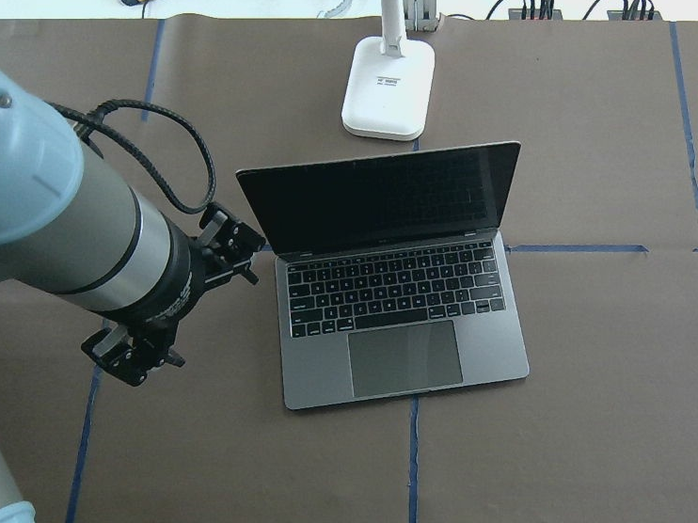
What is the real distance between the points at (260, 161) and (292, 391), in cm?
34.9
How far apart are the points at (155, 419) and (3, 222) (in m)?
0.589
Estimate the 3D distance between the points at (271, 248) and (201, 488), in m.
0.322
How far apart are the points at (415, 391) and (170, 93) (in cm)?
58.5
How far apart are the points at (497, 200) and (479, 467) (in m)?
0.362
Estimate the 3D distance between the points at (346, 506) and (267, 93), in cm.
61.6
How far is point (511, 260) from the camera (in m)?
0.891
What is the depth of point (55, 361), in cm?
83.0
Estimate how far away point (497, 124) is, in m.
0.974
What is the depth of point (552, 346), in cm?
85.3
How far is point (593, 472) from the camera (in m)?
0.793
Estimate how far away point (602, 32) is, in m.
1.032
